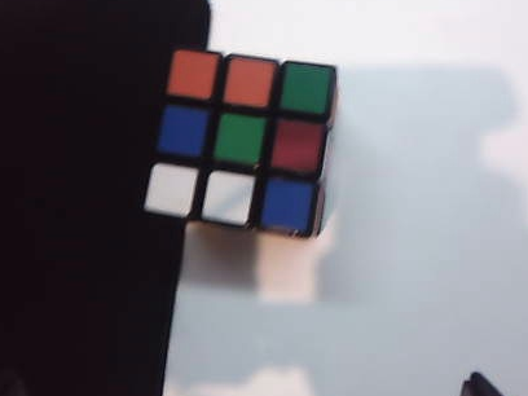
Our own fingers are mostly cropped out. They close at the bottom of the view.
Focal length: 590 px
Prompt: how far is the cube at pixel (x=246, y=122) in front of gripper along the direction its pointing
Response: About 10.8 cm

